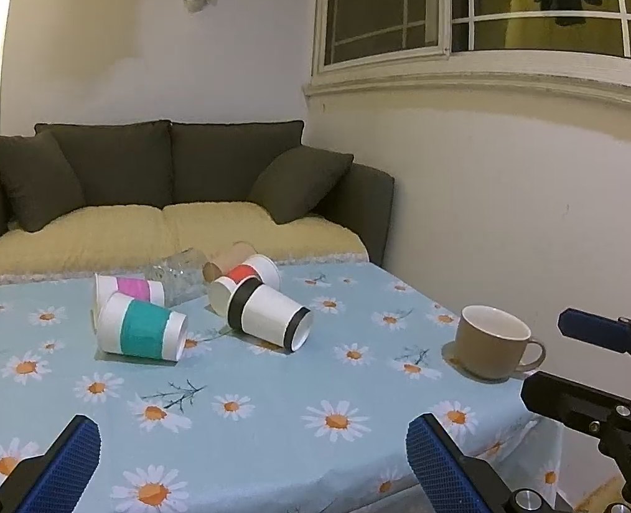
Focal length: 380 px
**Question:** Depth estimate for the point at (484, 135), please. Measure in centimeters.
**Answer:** 87.9 cm.

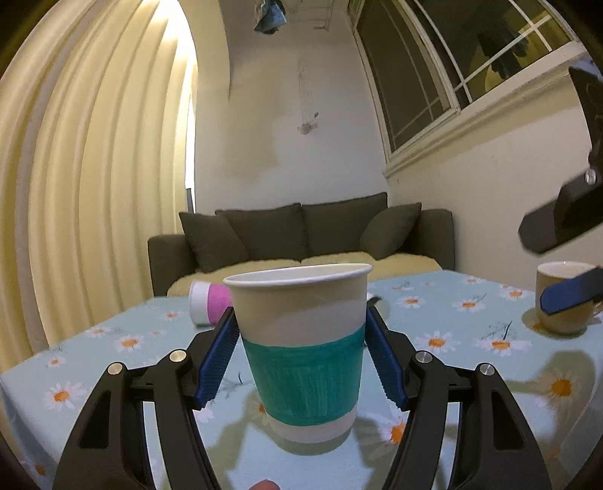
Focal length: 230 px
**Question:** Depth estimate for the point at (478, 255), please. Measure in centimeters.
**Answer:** 70.5 cm.

